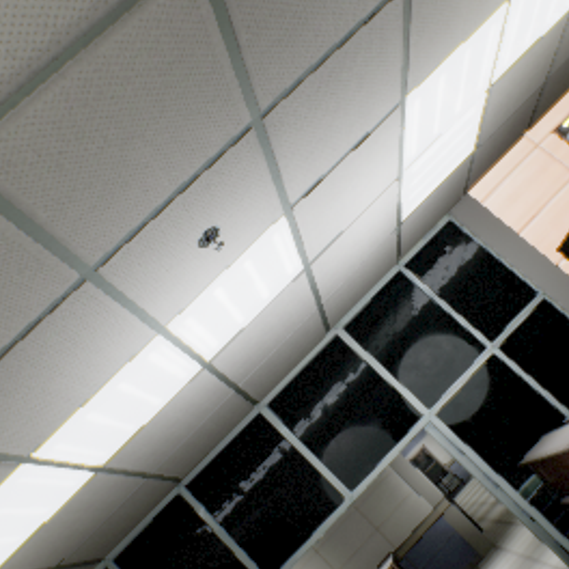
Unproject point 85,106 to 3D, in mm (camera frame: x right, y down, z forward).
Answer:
(-642, -579, 2327)

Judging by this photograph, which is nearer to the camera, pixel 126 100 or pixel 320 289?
pixel 126 100

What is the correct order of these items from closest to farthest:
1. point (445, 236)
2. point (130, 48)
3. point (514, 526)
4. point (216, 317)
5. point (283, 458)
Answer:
point (130, 48) → point (216, 317) → point (283, 458) → point (445, 236) → point (514, 526)

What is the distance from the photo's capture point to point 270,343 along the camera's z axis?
5671mm

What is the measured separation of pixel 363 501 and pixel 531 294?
6.57m

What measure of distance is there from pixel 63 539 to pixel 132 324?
2497 millimetres

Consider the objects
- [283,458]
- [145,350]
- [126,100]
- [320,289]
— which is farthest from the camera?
[283,458]

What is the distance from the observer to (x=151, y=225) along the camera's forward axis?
10.2 feet

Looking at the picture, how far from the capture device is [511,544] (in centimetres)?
1024

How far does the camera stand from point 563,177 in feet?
23.1

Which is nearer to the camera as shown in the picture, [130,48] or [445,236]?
[130,48]

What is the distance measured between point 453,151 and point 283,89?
2.98m

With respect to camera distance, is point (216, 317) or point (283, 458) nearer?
point (216, 317)

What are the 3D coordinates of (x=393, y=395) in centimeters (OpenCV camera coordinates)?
(108, 109, 664)

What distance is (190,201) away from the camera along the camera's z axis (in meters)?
3.22

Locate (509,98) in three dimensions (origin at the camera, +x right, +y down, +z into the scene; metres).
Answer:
(1.95, -1.60, 5.84)

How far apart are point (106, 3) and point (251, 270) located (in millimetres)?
2348

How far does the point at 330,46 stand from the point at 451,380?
13.9 feet

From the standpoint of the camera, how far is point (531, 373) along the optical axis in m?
6.51

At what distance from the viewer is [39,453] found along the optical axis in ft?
12.8

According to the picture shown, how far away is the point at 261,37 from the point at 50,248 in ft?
3.82

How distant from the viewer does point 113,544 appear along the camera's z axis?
6392 mm

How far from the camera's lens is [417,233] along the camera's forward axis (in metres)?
6.73
